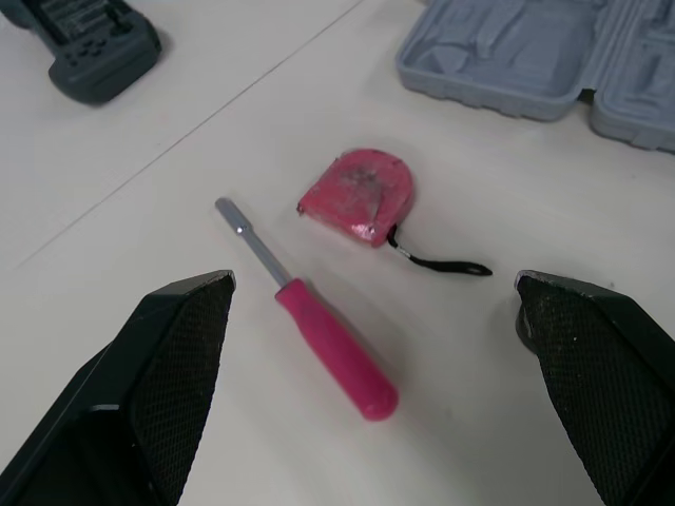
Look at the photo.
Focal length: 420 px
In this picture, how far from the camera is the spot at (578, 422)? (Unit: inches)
3.0 in from the camera.
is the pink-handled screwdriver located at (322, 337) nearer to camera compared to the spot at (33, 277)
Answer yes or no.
Yes
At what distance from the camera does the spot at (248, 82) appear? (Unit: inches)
The spot at (248, 82) sits about 13.5 in away.
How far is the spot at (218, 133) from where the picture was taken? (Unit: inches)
Estimated at 12.6 in.
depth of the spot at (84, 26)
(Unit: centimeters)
Around 38.0 cm.
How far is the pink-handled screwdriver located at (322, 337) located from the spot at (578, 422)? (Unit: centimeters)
My estimate is 14.0 cm.
